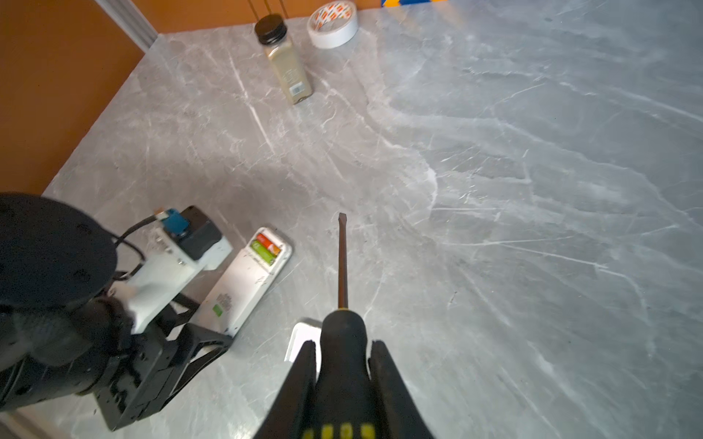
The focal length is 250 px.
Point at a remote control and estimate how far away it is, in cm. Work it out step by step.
Position in the image: (244, 281)
Edges: (226, 268), (263, 295)
Apparent span = sqrt((263 - 226)**2 + (295 - 268)**2) = 46 px
Actual span ~ 5.7 cm
Distance = focal length * actual span / apparent span = 250 * 5.7 / 46 = 31.0 cm
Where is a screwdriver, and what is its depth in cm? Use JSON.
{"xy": [342, 262], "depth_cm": 14.7}
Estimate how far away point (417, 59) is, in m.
0.39
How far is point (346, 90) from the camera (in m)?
0.40
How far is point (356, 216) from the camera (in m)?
0.30
